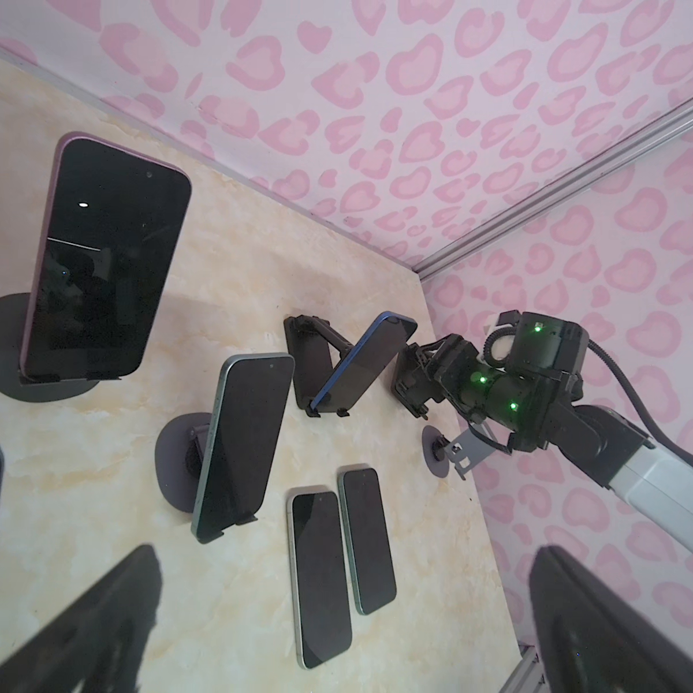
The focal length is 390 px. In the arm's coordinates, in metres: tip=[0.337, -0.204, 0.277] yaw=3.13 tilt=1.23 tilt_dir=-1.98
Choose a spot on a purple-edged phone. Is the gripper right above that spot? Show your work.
Purple-edged phone: pixel (107, 258)
Where the gripper would land: (29, 604)
Error right in the image: about -0.050 m, after correcting for the viewing angle (in raw pixels, the point is right of the landing spot)
Error up in the image: about 0.161 m
Image right, in the arm's axes = (cos(yaw), sin(yaw)) = (cos(3.13), sin(3.13)) = (-1.000, 0.012)
Image up, in the arm's axes = (-sin(yaw), cos(yaw)) = (-0.012, -1.000)
Move = error right * image right + error up * image up = -0.050 * (-1.000, 0.012) + 0.161 * (-0.012, -1.000) = (0.048, -0.162) m
Goal = tip + move = (0.337, -0.204) + (0.048, -0.162) = (0.385, -0.366) m
Distance to move = sqrt(0.048^2 + (-0.162)^2) = 0.169 m
Lined up (within 0.02 m)? 0.169 >= 0.02, so no
